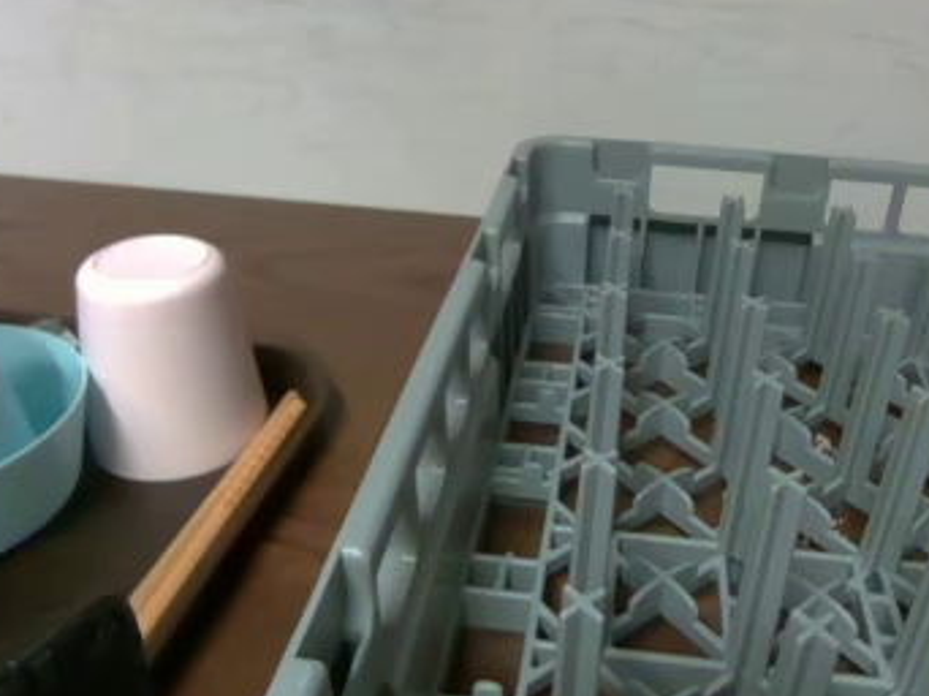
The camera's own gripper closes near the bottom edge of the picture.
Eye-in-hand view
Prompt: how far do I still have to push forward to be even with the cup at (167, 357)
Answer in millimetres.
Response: 232

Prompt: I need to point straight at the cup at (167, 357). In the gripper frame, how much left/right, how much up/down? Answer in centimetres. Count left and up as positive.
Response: [+15.2, -7.5]

